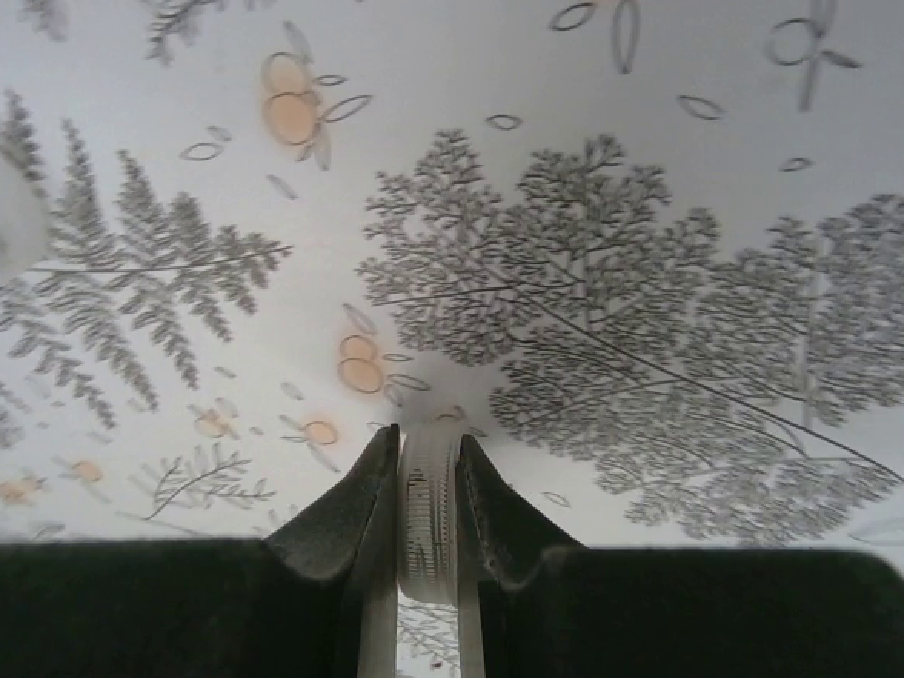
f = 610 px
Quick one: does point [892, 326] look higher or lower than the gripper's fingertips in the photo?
higher

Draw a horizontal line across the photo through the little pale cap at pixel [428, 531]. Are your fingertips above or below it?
above

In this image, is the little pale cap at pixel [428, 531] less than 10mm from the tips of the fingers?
no

